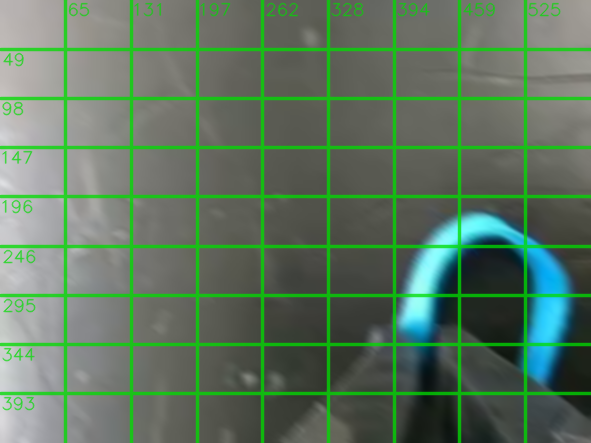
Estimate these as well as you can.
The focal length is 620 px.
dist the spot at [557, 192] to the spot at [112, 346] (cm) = 8.3
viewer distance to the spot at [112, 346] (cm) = 11.8
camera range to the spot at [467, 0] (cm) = 9.5
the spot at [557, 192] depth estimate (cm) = 9.1
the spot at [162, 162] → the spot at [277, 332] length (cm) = 3.6
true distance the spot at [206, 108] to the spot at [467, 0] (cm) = 4.7
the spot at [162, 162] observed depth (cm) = 11.3
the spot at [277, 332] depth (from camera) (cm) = 10.7
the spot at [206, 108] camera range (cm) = 11.0
